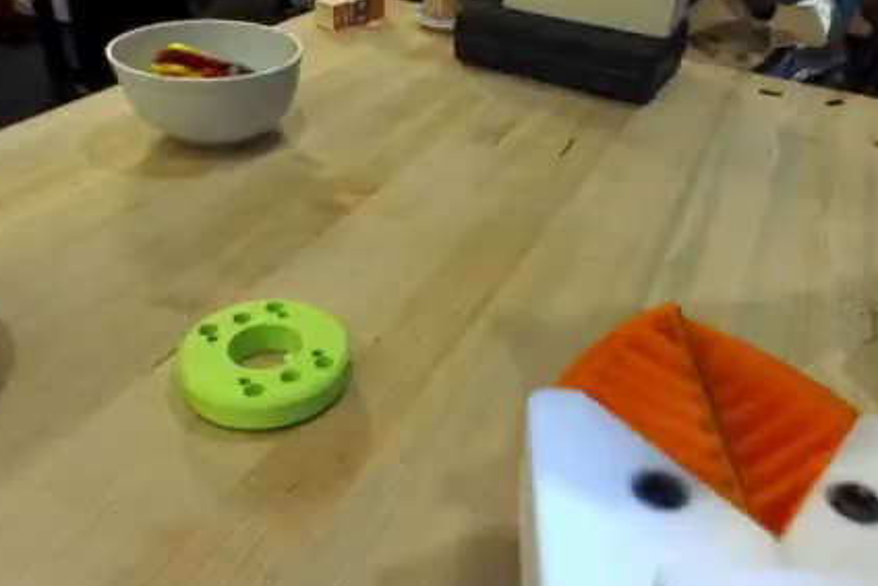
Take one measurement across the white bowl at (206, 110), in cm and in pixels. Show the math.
True size ~ 13.2 cm
Edge pixels: (119, 81), (297, 81)
Size in the image = 297 - 119 = 178 px
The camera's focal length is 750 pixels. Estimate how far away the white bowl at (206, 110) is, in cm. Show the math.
Depth = focal length * true size / size in the image = 750 * 13.2 / 178 = 55.6 cm
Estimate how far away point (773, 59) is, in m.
1.075
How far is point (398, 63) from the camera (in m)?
0.846
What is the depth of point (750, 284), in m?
0.528
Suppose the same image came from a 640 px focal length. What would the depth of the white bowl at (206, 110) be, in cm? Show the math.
Depth = focal length * true size / size in the image = 640 * 13.2 / 178 = 47.5 cm
